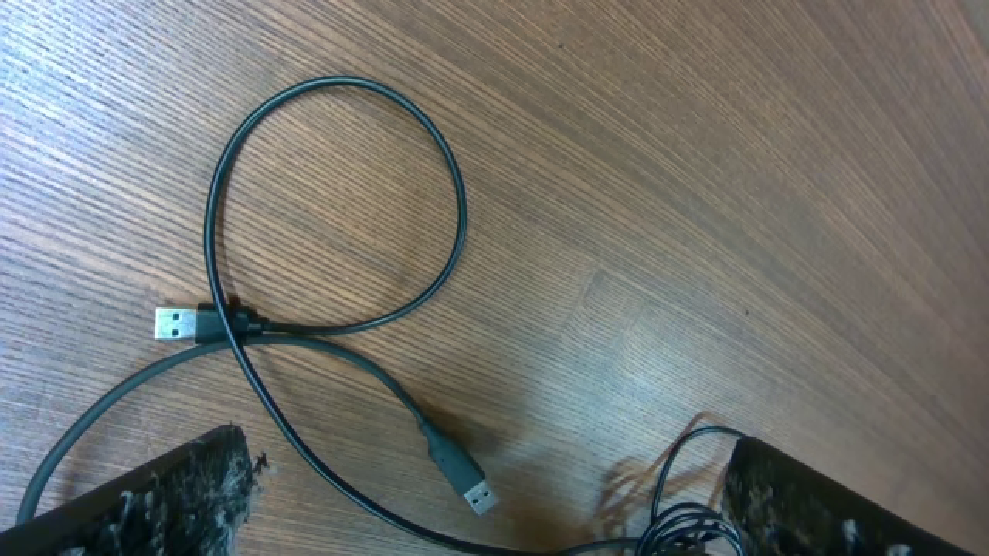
**Question:** Compared with the jaws, is the USB plug @ (x=187, y=323) on the left or the right?
(a) right
(b) left
**Answer:** (b)

**Question:** how far till the fingertips are even with the USB plug @ (x=187, y=323)
(a) 2.3 centimetres
(b) 15.7 centimetres
(c) 4.4 centimetres
(d) 8.3 centimetres
**Answer:** (d)

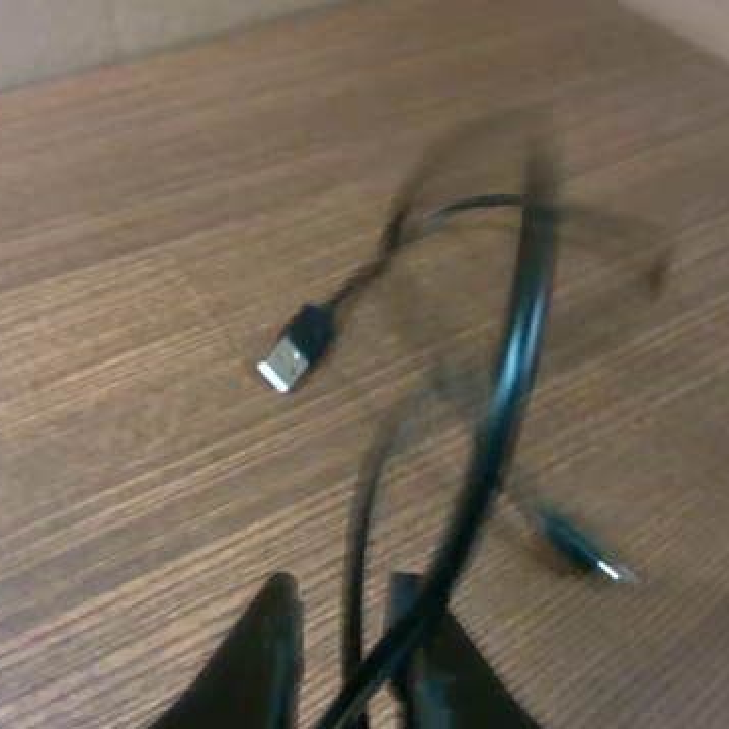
**Question:** Compared with the jaws, is the USB plug @ (x=298, y=353) on the left or the right?
(a) right
(b) left
**Answer:** (b)

**Question:** how far till the fingertips are even with the USB plug @ (x=298, y=353)
(a) 28.3 centimetres
(b) 19.0 centimetres
(c) 12.7 centimetres
**Answer:** (c)

